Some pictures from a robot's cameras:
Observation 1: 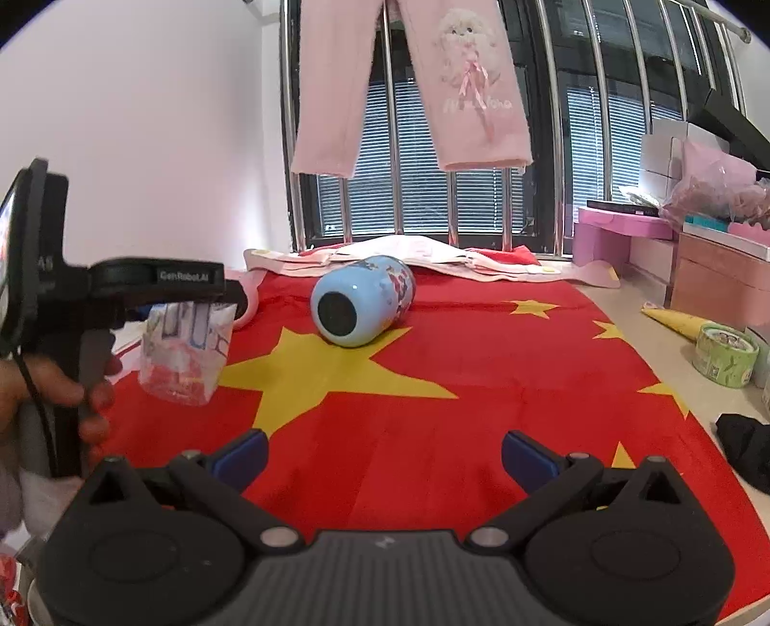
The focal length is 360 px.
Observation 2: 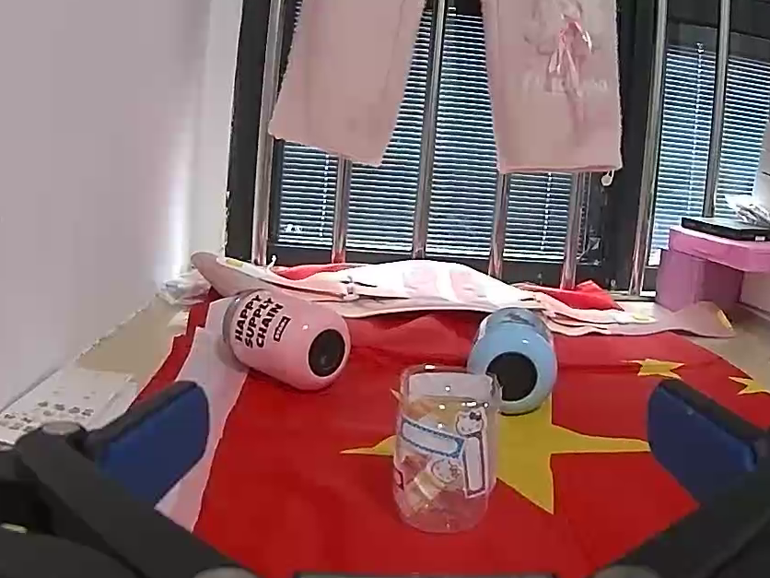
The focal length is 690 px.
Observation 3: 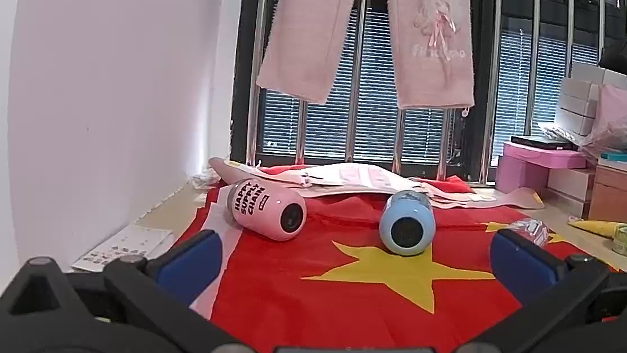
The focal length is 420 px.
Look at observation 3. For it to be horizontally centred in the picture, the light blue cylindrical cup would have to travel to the left.
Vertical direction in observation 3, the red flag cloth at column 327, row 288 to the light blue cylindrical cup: up.
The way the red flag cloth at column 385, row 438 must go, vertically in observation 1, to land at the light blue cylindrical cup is up.
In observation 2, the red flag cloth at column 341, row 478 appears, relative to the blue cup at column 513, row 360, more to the left.
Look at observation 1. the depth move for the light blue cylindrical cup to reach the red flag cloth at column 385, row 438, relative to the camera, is closer
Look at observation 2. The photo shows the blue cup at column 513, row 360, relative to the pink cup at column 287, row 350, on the right.
